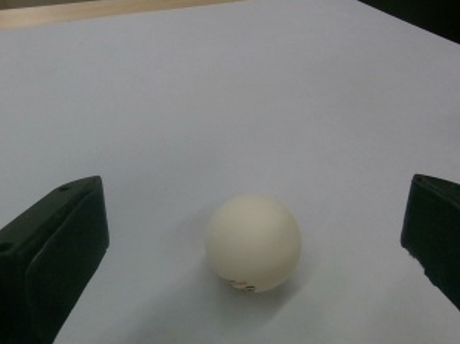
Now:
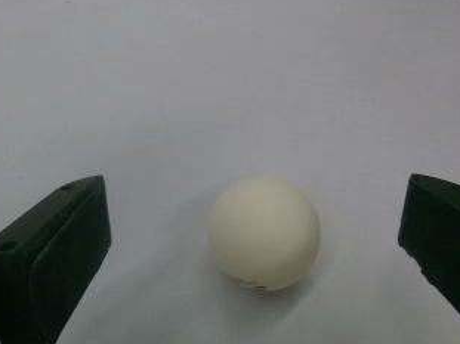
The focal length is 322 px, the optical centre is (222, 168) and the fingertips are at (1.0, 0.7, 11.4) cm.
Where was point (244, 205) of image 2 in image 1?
[236, 217]
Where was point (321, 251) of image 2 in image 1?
[303, 260]
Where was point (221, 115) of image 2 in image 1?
[215, 144]
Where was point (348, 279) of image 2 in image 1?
[330, 285]
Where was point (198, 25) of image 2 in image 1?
[197, 64]
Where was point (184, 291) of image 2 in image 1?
[180, 295]
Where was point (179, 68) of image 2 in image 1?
[178, 102]
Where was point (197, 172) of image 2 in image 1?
[193, 192]
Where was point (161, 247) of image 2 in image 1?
[160, 257]
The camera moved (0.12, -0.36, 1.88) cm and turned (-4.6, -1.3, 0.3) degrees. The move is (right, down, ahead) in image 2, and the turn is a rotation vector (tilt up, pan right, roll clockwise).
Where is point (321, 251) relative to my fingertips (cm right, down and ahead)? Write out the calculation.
Match in image 1: (303, 260)
Lens distortion: small
With the camera's turn undone = (303, 260) rotated by (4.6, 1.3, -0.3) degrees = (310, 233)
Parallax in y = 233 - 251 = -18 px
Pixels from centre = 233 - 168 = 65 px
Depth = (focal length · move down - pixels from centre · move ahead) / parallax = (322 · (-0.36) - 65 · 1.88) / (-18) = (-115.92 - 122.2) / (-18) = -238.12 / (-18) = 13.2 cm
Right of the camera = (x - centre x) · depth / focal length = (321 - 222) · 13.2 / 322 = 4.1 cm
Down from the camera = (y - centre y) · depth / focal length = (251 - 168) · 13.2 / 322 = 3.4 cm
From the fingertips = (right, down, depth) - fingertips = (4.1, 3.4, 13.2) - (1.0, 0.7, 11.4) = (3.1, 2.7, 1.8) cm
If I closed now, would that point be between the fingertips? no
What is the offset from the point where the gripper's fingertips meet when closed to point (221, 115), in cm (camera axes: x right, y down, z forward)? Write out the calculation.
Match in image 1: (215, 144)
Lens distortion: small
With the camera's turn undone = (215, 144) rotated by (4.6, 1.3, -0.3) degrees = (222, 118)
Parallax in y = 118 - 115 = 3 px, too small to triangulate
Depth ≈ 18.3 cm
Right of the camera = (x - centre x) · depth / focal length = (221 - 222) · 18.3 / 322 = -0.1 cm
Down from the camera = (y - centre y) · depth / focal length = (115 - 168) · 18.3 / 322 = -3.0 cm
From the fingertips = (right, down, depth) - fingertips = (-0.1, -3.0, 18.3) - (1.0, 0.7, 11.4) = (-1.1, -3.7, 6.9) cm
If I closed now, would that point be between the fingertips? no
